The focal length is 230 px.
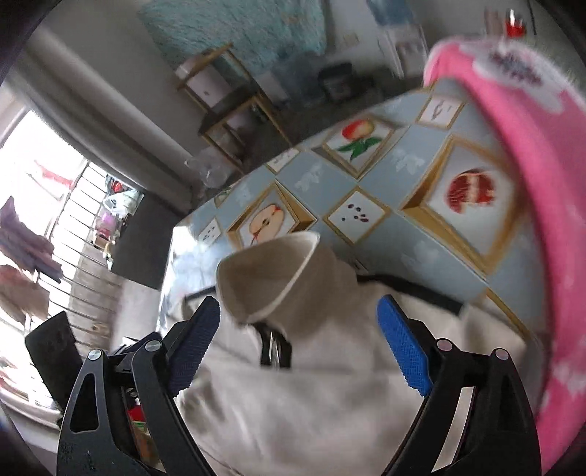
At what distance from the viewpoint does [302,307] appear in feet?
0.669

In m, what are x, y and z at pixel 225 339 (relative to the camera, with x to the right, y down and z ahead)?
(-0.102, 0.136, 0.279)

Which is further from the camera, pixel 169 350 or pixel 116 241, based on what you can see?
pixel 116 241

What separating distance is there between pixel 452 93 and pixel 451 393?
381 mm

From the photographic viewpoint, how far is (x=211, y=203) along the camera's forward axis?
469mm

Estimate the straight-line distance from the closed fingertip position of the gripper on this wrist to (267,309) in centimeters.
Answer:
8.2

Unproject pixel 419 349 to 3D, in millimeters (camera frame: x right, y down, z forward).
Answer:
(45, 40, 67)

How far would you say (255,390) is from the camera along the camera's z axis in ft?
0.711

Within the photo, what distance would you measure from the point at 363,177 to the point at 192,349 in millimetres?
286

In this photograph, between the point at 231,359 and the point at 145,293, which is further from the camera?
the point at 145,293

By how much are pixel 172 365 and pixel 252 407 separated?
214 mm

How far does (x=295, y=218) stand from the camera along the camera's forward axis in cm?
32.3

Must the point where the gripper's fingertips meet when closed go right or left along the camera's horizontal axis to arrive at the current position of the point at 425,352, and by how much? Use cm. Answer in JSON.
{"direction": "right", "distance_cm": 4.5}

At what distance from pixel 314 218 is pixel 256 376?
215 mm

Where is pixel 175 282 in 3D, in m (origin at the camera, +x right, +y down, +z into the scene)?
(-0.257, 0.088, 0.414)

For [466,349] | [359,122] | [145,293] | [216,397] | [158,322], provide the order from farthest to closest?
[145,293], [158,322], [359,122], [216,397], [466,349]

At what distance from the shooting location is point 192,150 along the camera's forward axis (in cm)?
137.8

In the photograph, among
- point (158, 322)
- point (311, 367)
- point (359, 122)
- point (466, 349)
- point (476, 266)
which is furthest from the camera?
point (158, 322)

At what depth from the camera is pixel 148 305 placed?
133.5 centimetres

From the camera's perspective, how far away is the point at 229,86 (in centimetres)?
132.1

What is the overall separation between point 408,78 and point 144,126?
5.803 feet

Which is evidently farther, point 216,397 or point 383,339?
point 216,397

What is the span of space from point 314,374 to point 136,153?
67.17 inches

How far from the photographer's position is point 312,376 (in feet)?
0.641

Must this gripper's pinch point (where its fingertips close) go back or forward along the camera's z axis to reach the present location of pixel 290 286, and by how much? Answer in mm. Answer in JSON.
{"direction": "forward", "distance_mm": 68}

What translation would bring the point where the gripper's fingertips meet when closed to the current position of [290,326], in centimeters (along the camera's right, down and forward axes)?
(-0.9, 4.9, 8.3)

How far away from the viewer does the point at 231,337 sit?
0.275 metres
